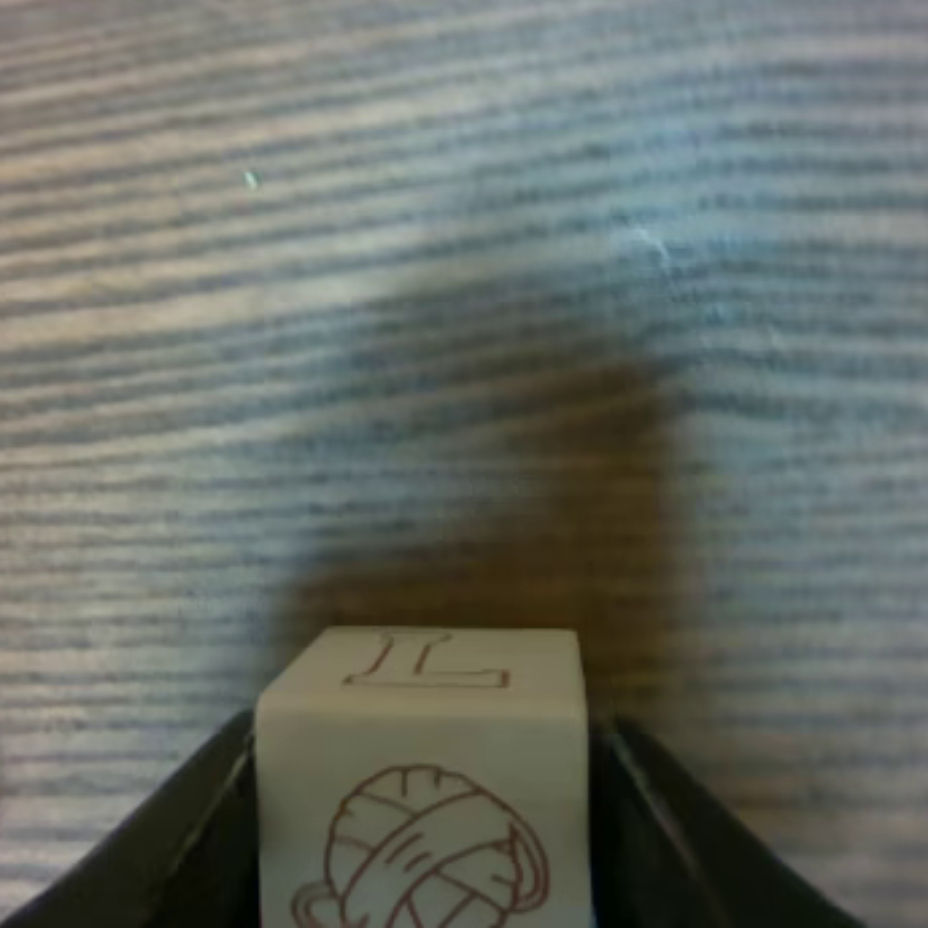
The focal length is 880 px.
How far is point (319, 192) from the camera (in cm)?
10.9
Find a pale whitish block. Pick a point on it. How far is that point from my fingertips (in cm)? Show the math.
Where the fingertips would meet: at (427, 760), depth ≈ 9.5 cm
Pale whitish block: at (422, 721), depth ≈ 7.8 cm
Forward = object depth - fingertip depth = 7.8 - 9.5 = -1.7 cm
Right of the fingertips ≈ 0.0 cm
Down from the fingertips ≈ -1.0 cm
Straight-line distance = sqrt(forward^2 + right^2 + down^2) = sqrt((-1.7)^2 + 0.0^2 + (-1.0)^2) = 2.0 cm
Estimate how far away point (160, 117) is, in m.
0.112
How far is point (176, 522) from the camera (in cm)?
11.3
